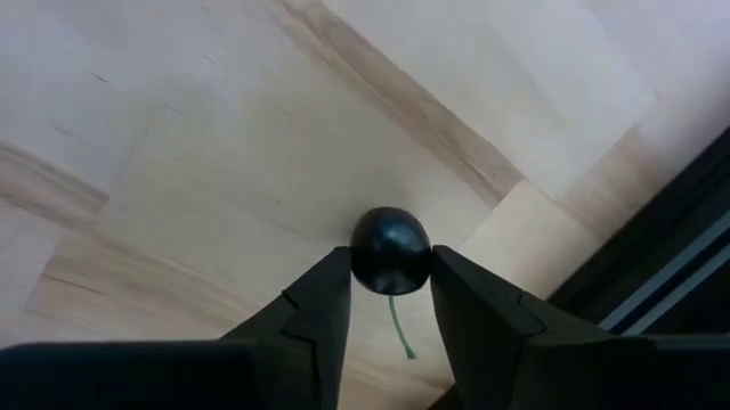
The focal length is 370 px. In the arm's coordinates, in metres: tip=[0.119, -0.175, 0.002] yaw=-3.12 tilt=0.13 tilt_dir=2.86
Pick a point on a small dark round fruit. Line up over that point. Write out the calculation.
Small dark round fruit: at (389, 243)
Where the gripper would land: (399, 267)
Offset right in the picture ~ -0.004 m
Offset up in the picture ~ 0.009 m
Picture right, in the arm's axes = (cos(yaw), sin(yaw)) = (cos(-3.12), sin(-3.12)) = (-1.000, -0.022)
Picture up, in the arm's axes = (-sin(yaw), cos(yaw)) = (0.022, -1.000)
Move = offset right * picture right + offset up * picture up = -0.004 * (-1.000, -0.022) + 0.009 * (0.022, -1.000) = (0.004, -0.009) m
New position = tip + move = (0.119, -0.175) + (0.004, -0.009) = (0.123, -0.184) m
Distance to move = sqrt(0.004**2 + (-0.009)**2) = 0.010 m
Lined up already (within 0.02 m)? 0.010 < 0.02, so yes
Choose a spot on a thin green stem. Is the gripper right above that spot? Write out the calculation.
Thin green stem: at (408, 357)
Where the gripper would land: (399, 267)
Offset right in the picture ~ 0.010 m
Offset up in the picture ~ -0.055 m
Picture right, in the arm's axes = (cos(yaw), sin(yaw)) = (cos(-3.12), sin(-3.12)) = (-1.000, -0.022)
Picture up, in the arm's axes = (-sin(yaw), cos(yaw)) = (0.022, -1.000)
Move = offset right * picture right + offset up * picture up = 0.010 * (-1.000, -0.022) + (-0.055) * (0.022, -1.000) = (-0.011, 0.055) m
New position = tip + move = (0.119, -0.175) + (-0.011, 0.055) = (0.108, -0.120) m
Distance to move = sqrt((-0.011)**2 + 0.055**2) = 0.056 m
Lined up (within 0.02 m)? 0.056 >= 0.02, so no
